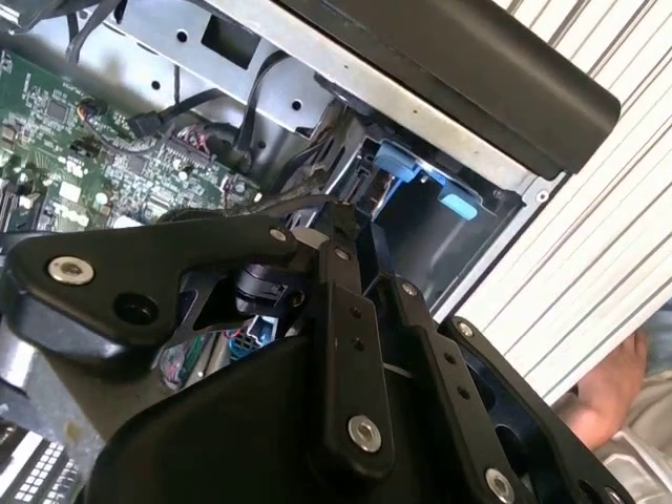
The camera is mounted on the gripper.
<question>Is the spot at pixel <453, 382> nearer to the camera than the spot at pixel <147, 196>, or the other way round?</question>
<answer>the spot at pixel <453, 382></answer>
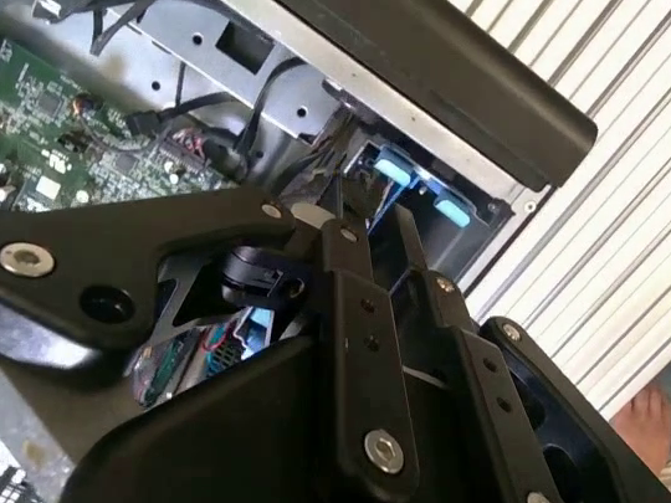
<question>Is the spot at pixel <465, 444> nearer to the camera than the spot at pixel <541, 419>, or the other way round?</question>
<answer>the spot at pixel <465, 444></answer>
